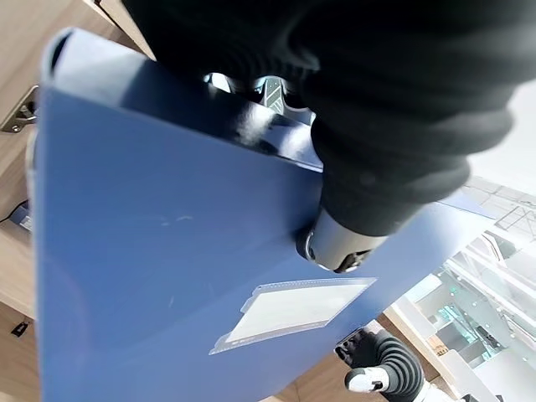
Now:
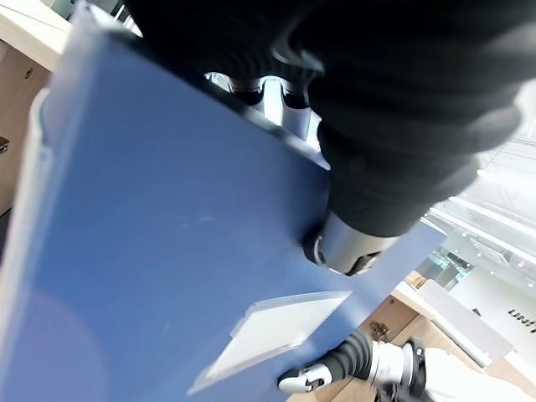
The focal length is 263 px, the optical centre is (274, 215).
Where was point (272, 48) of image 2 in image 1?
on the gripper
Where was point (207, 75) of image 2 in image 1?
on the gripper
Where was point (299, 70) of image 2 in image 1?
on the gripper
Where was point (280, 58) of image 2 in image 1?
on the gripper
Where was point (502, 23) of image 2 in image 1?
on the gripper
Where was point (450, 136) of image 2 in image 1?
on the gripper
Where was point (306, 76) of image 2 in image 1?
on the gripper
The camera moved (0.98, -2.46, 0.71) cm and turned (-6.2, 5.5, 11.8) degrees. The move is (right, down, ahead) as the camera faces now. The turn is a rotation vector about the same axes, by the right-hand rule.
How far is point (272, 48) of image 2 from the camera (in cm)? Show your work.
Same point in image 1: it moves with the camera, so can't triangulate
Depth ≈ 6.1 cm
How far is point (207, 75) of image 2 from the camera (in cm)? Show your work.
Same point in image 1: it moves with the camera, so can't triangulate
Depth ≈ 7.4 cm
